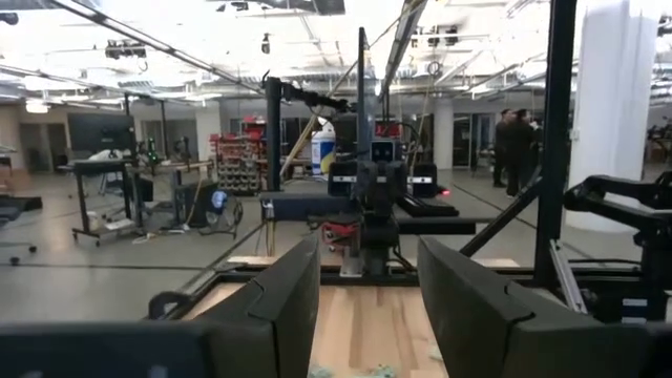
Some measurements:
Need to know how much deeper pixel <59, 259> is than pixel <371, 187>. I need it in metres.
Roughly 2.15m.
I want to know how far pixel <340, 49> is from the camera. I need it in metres.
Roughly 4.50m.
Can you tell how far pixel <445, 71> is from the camera, in metres?
Roughly 4.53m.
What's the straight distance from pixel <251, 170> over to pixel <445, 71>, in metres?
Roughly 2.88m.
Say whether pixel <251, 170> sits closer to the lens than pixel <353, 340> does.
No.
What's the spatial distance between pixel <371, 187> and pixel <353, 340>, in metres?
Roughly 0.29m.
What is the distance between the camera and pixel <629, 40>, in metres?
Roughly 2.84m.
